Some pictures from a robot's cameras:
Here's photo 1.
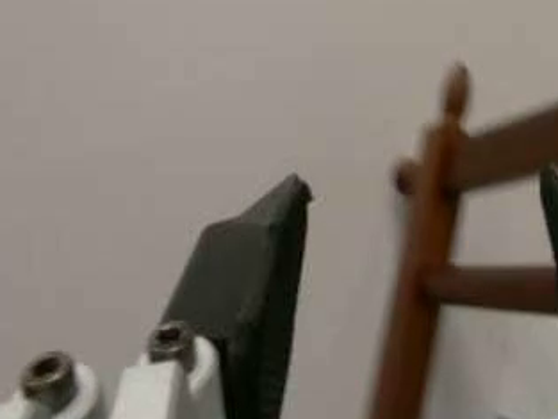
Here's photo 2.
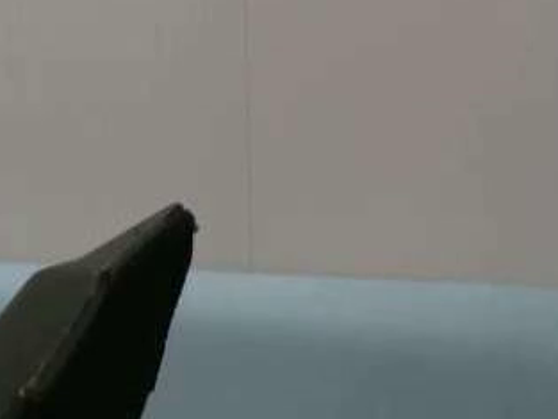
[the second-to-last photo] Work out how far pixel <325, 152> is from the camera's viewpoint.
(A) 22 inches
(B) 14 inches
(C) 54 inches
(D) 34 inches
(A) 22 inches

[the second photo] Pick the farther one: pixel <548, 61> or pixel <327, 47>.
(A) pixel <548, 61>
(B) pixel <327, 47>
(B) pixel <327, 47>

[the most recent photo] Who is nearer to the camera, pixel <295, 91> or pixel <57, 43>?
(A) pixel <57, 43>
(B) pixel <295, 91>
(B) pixel <295, 91>

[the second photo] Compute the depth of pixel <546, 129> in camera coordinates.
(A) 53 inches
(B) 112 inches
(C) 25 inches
(C) 25 inches

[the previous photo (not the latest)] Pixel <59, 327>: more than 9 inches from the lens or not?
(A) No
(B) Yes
(B) Yes

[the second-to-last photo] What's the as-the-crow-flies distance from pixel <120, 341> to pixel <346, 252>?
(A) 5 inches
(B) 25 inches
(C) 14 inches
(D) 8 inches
(D) 8 inches

